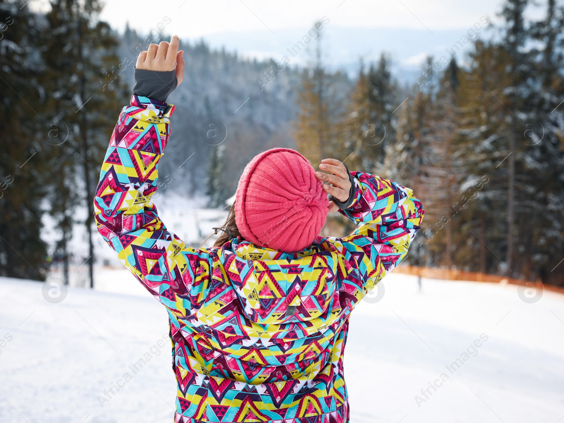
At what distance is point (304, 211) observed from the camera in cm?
133

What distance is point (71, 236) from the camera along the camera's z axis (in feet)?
53.9

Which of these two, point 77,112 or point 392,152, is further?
point 392,152

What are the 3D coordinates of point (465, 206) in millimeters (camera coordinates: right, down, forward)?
(11680, -304, 25647)

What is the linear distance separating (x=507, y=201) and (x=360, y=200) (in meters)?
27.5

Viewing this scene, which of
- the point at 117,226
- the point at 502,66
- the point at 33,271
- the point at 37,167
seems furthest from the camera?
the point at 502,66

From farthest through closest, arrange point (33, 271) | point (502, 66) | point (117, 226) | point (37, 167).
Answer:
point (502, 66), point (33, 271), point (37, 167), point (117, 226)

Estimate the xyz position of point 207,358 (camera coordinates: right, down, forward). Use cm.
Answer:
(-26, 51, 142)

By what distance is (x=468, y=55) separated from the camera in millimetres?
24993

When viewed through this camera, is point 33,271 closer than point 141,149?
No

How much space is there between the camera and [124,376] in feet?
12.6

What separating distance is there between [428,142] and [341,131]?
19.1ft

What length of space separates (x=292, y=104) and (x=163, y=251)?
8140 cm

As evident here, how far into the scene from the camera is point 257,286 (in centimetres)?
128

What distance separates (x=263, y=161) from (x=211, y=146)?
32.2m

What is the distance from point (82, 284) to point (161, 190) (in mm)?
8815

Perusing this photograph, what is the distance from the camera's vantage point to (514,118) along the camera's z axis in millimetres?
21976

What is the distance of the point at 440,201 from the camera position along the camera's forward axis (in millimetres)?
25364

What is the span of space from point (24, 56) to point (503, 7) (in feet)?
75.9

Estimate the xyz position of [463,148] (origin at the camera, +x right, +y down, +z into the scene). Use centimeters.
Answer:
(1159, -402, 2566)

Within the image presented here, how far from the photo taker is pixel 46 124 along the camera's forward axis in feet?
44.8

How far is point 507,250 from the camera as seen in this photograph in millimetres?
27022
